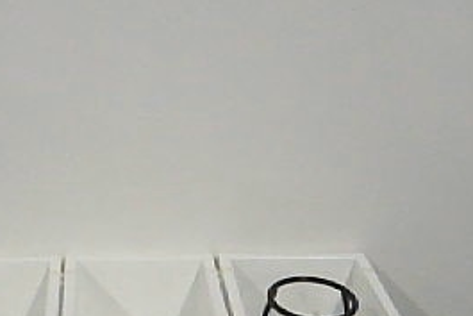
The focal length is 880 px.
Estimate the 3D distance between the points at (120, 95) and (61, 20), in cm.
9.0
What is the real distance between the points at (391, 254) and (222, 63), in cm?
27.7
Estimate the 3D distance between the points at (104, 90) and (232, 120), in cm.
12.9
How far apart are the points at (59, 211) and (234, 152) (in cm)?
18.6
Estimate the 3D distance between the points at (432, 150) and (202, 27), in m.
0.267
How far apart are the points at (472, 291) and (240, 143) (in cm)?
31.3
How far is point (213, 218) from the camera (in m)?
0.899
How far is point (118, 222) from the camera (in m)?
0.900
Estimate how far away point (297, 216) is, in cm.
89.7
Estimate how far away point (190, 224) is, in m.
0.902
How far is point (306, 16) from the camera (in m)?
0.819
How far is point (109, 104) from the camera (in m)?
0.849
